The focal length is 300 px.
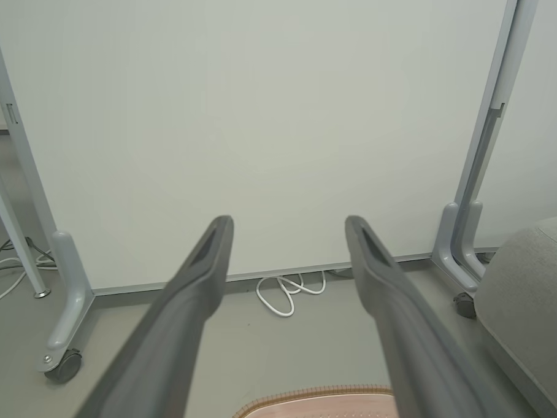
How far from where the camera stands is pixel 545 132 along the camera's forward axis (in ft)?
2.353

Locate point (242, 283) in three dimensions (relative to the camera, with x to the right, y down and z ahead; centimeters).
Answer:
(-10.2, 21.4, 88.0)

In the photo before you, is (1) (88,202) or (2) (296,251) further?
(2) (296,251)

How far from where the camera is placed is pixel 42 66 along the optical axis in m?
0.528

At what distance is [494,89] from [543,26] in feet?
0.529

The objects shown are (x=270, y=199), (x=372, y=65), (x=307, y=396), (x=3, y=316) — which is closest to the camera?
(x=307, y=396)

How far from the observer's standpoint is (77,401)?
57.4 centimetres

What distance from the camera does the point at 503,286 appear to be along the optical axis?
527mm

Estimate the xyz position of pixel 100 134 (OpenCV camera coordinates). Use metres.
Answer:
(-0.343, -0.144, 0.592)

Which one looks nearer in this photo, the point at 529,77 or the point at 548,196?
the point at 529,77

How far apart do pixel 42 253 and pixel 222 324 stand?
69.5 cm

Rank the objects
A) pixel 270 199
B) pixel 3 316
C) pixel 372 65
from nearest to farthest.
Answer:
pixel 372 65, pixel 270 199, pixel 3 316

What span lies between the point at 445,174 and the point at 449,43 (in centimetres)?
30.9

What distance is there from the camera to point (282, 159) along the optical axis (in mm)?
664

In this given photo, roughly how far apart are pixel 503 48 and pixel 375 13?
321 millimetres

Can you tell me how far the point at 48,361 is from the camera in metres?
0.594

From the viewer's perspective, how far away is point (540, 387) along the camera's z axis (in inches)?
17.52

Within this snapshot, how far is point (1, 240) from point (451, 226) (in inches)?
58.60

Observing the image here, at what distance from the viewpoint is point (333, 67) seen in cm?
58.8

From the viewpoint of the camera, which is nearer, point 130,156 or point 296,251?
point 130,156

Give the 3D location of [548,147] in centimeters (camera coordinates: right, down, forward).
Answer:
(72.8, -16.8, 73.8)

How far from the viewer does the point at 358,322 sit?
0.740m

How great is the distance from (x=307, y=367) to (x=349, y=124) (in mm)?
532
